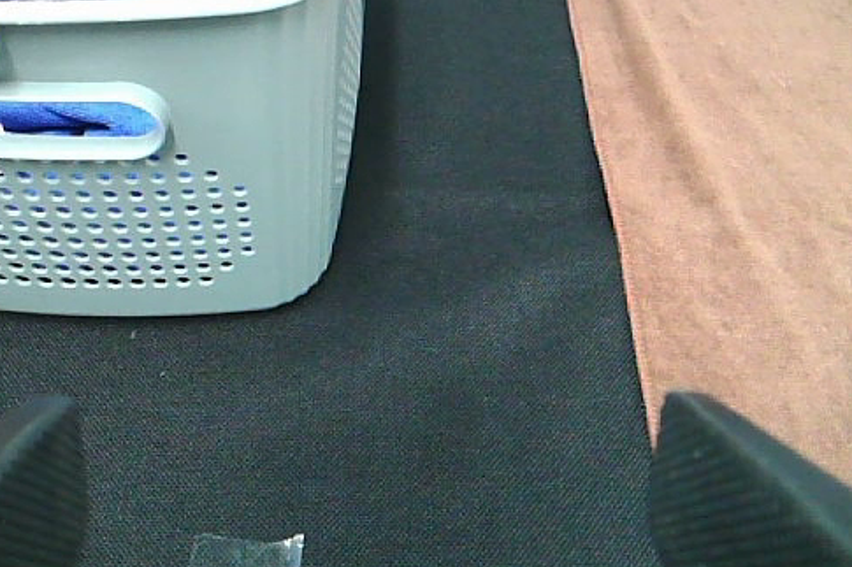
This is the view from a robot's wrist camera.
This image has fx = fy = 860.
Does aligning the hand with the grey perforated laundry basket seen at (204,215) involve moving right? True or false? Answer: False.
